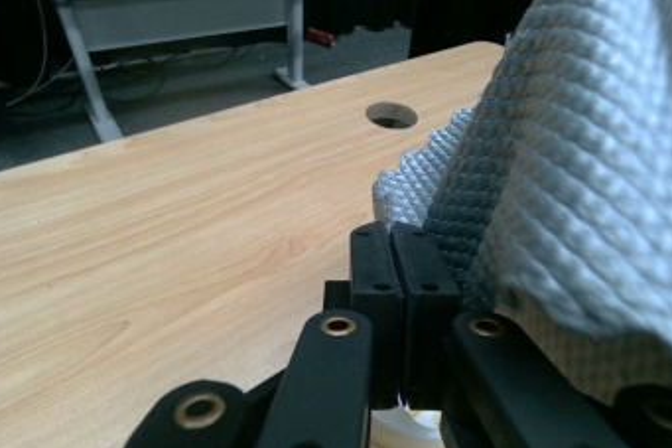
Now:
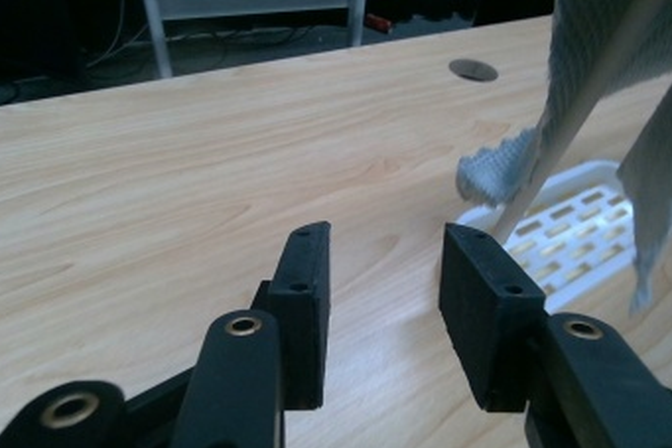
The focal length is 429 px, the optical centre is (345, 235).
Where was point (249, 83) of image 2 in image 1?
[142, 156]
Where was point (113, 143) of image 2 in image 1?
out of view
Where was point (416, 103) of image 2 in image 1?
[329, 163]
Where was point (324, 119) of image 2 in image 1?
[224, 194]
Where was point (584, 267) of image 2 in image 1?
hidden
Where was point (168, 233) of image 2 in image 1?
[25, 374]
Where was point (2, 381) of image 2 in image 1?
out of view
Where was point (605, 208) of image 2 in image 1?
hidden
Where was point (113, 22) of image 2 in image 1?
[37, 55]
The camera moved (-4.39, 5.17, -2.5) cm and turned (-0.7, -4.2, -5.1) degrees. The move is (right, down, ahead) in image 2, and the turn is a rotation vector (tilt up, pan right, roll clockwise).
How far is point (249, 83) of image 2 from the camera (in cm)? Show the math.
Match in image 1: (142, 156)
Lens distortion: small
Corrected for the turn = (142, 156) rotated by (0.7, 4.2, 5.1) degrees = (186, 137)
Parallax in x = 186 - 249 = -63 px
Pixels from centre = 186 - 345 = -159 px
Depth = (focal length × move right - pixels from centre × move ahead) / parallax = (429 × (-4.39) - (-159) × (-2.5)) / (-63) = (-1883.31 - 397.5) / (-63) = -2280.81 / (-63) = 36.2 cm
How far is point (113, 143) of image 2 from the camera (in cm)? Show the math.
Match in image 1: out of view, so can't triangulate
Depth ≈ 29.1 cm
